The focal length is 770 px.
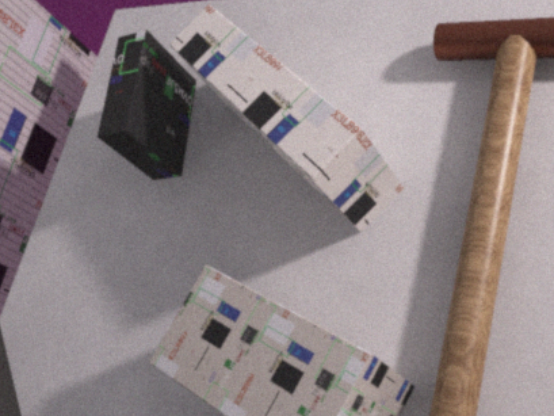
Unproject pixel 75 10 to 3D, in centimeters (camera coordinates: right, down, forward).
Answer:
(-50.4, -49.4, 188.8)

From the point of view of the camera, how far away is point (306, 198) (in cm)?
56.5

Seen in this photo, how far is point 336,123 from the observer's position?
472 mm

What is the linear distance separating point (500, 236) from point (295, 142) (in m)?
0.134

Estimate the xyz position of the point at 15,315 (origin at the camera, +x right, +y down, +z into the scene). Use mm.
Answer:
(-219, 90, 644)

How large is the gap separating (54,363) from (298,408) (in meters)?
0.263

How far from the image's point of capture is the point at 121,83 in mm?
585

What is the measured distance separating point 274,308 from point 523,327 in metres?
0.146

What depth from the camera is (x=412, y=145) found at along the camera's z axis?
0.545 metres

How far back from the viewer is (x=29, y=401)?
60.1 centimetres

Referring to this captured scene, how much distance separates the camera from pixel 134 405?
55.7 centimetres

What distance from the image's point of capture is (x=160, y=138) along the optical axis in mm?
601

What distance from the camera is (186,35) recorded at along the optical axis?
22.17 inches

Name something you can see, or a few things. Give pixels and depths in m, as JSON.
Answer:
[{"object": "hammer", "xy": [489, 216], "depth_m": 0.473}, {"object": "box", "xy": [148, 106], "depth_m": 0.590}]
